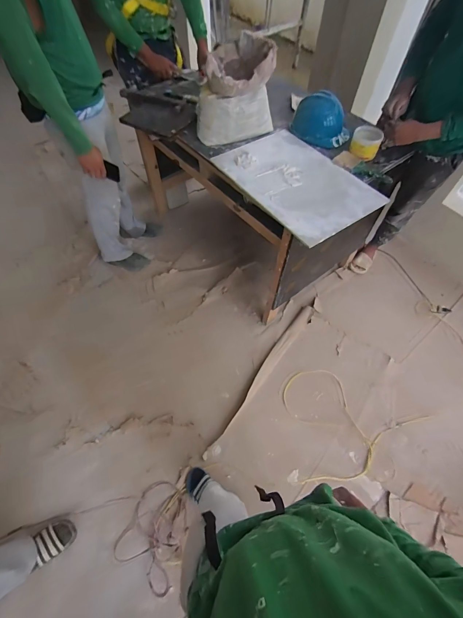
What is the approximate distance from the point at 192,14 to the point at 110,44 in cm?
46.3

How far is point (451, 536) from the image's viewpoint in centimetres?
116.3

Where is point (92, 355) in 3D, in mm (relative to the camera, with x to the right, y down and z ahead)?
(-748, 252, 1575)

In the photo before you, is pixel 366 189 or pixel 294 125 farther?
pixel 294 125

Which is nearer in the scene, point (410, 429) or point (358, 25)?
point (410, 429)

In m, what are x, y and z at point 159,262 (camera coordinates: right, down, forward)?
(-0.481, -0.313, 1.958)

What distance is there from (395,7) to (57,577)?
2946 mm

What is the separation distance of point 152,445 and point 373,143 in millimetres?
1585

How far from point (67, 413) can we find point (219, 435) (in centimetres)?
75.2

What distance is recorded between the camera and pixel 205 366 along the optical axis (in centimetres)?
158.6

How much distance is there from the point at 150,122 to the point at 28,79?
46.1 centimetres

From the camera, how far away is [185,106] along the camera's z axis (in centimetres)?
137.5

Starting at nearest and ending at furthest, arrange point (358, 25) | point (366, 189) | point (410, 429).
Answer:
point (366, 189) → point (410, 429) → point (358, 25)

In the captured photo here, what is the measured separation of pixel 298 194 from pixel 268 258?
68.2 centimetres

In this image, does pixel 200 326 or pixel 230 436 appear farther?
pixel 200 326

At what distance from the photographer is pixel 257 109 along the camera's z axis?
1.154 meters

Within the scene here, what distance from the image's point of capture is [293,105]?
143.2cm

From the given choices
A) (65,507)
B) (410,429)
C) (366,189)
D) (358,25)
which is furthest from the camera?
(358,25)

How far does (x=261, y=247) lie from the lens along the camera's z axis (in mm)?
1755

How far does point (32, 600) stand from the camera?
1.038 m

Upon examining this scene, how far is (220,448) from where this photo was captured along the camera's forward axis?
1.355 m

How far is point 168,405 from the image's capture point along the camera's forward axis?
1446 mm

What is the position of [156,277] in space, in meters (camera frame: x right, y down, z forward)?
(-0.466, -0.195, 1.830)
